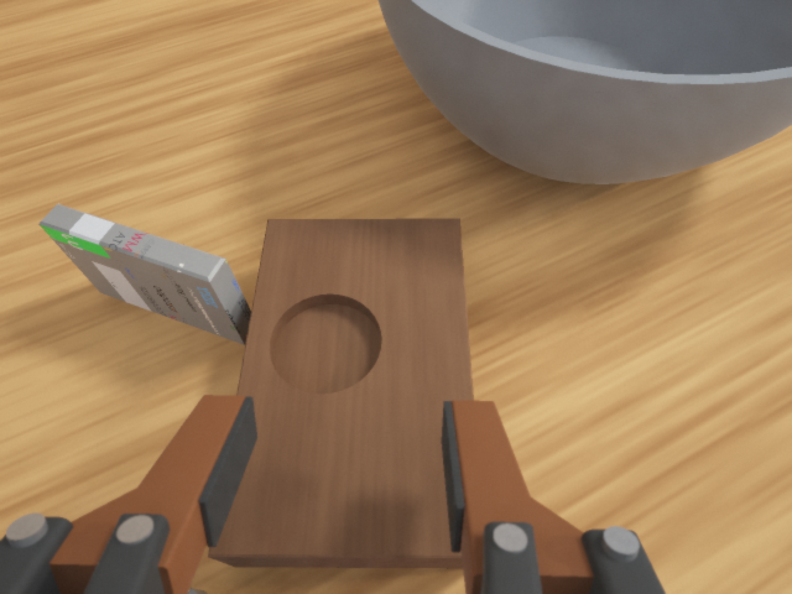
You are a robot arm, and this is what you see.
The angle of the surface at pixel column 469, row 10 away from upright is 39 deg.
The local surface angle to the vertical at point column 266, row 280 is 90 deg.
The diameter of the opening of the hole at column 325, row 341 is 30 millimetres.
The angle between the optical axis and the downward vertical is 32 deg.
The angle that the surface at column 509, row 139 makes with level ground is 64 deg.
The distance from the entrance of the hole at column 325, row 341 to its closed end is 6 millimetres.
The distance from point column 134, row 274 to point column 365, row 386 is 75 millimetres.
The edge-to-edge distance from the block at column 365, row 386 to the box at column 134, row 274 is 4 millimetres.
